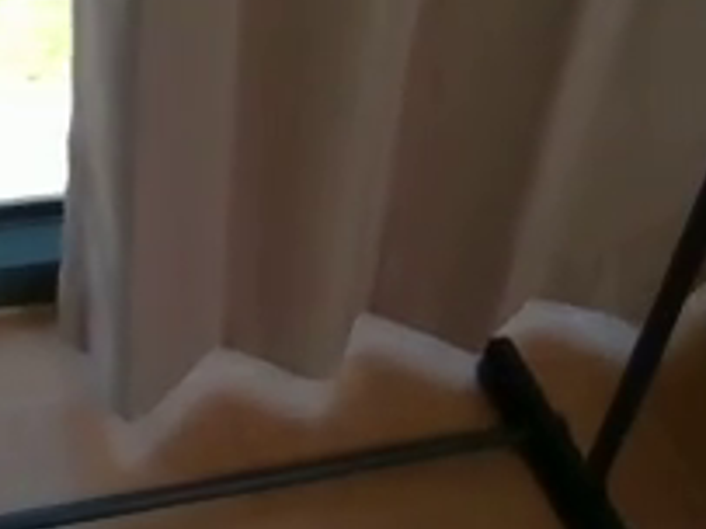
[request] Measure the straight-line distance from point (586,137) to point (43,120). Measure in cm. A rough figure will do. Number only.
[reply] 56
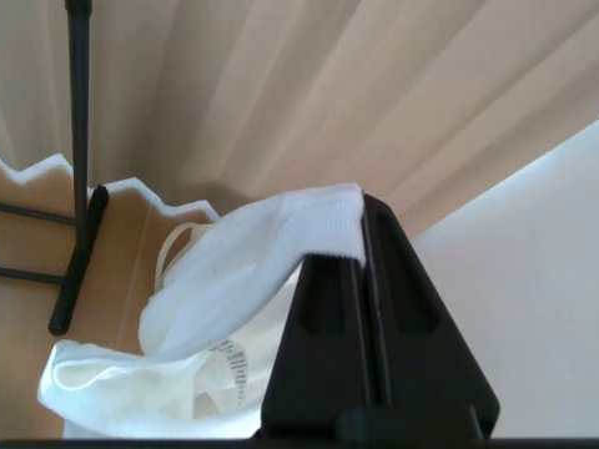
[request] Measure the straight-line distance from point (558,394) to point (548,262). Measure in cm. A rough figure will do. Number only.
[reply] 29
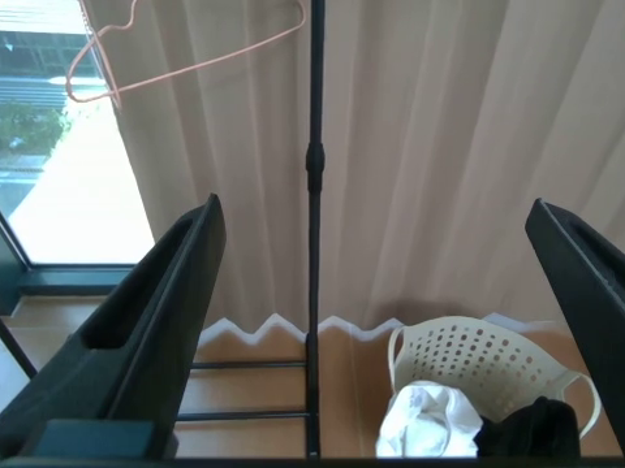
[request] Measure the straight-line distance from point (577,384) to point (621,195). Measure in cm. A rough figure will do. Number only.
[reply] 59
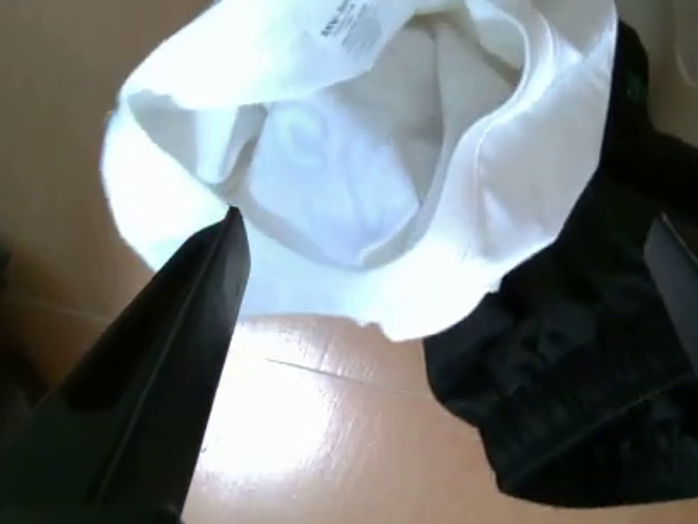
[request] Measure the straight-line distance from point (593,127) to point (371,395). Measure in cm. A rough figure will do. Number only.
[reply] 48
